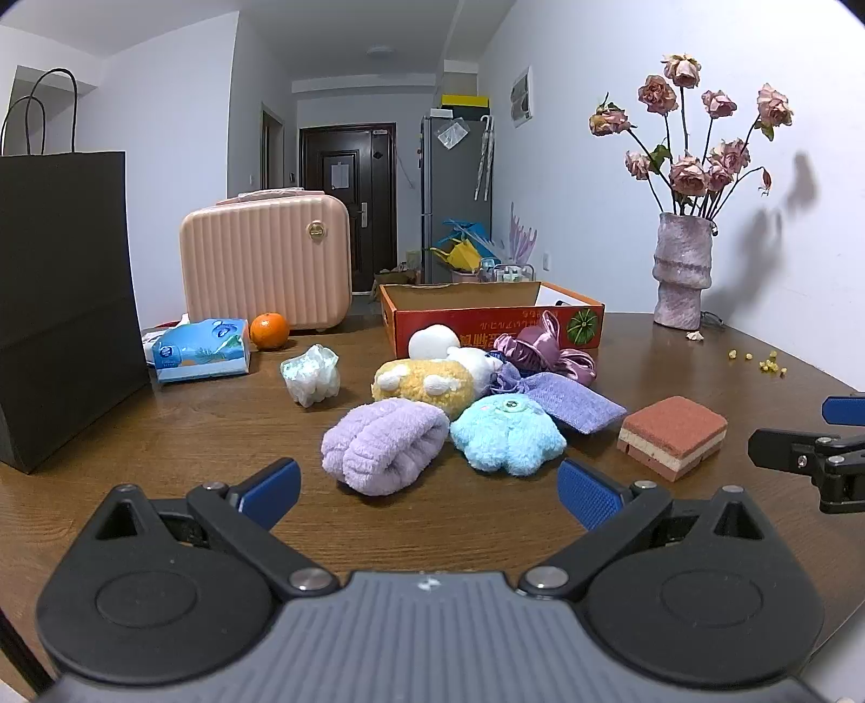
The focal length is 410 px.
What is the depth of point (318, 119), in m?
4.12
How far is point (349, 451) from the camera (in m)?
0.27
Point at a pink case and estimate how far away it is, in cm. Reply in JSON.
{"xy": [253, 252], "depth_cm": 60.7}
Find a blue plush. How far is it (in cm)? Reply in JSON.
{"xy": [508, 433], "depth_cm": 31.3}
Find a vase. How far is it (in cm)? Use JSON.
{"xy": [683, 254], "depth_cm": 67.1}
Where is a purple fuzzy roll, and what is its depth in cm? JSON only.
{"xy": [379, 448], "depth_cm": 27.2}
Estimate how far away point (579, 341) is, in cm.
59.1
